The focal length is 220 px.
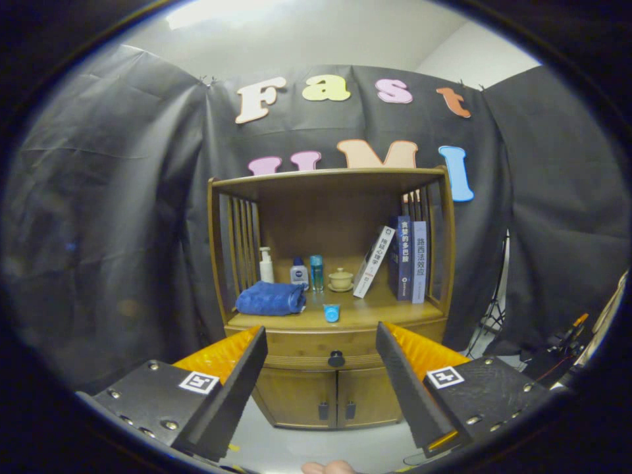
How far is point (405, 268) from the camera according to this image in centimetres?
54.7

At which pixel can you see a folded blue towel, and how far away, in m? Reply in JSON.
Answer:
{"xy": [270, 299], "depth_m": 0.512}

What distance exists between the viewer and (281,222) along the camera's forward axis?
79.6 centimetres

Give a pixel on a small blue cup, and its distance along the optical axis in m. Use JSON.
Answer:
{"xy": [331, 313], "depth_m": 0.463}

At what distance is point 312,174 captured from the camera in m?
0.446

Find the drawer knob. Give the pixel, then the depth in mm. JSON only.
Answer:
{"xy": [336, 359], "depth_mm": 400}

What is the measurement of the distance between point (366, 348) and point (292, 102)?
1.136 m

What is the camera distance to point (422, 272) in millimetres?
512

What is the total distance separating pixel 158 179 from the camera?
64.1cm

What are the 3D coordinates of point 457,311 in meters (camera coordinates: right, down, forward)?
(0.711, 0.418, 0.849)

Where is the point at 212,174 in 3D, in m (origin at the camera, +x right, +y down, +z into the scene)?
(-0.450, -0.319, 0.832)

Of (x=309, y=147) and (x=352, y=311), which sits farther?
(x=309, y=147)

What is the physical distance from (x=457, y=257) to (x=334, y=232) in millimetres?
575

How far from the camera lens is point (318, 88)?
82.2 cm

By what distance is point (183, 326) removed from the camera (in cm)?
72.4

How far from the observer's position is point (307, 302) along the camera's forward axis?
60.6 cm

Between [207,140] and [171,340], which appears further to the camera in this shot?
[207,140]

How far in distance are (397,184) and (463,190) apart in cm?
51.7

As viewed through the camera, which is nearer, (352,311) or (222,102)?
(352,311)

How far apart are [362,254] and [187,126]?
1.045 meters
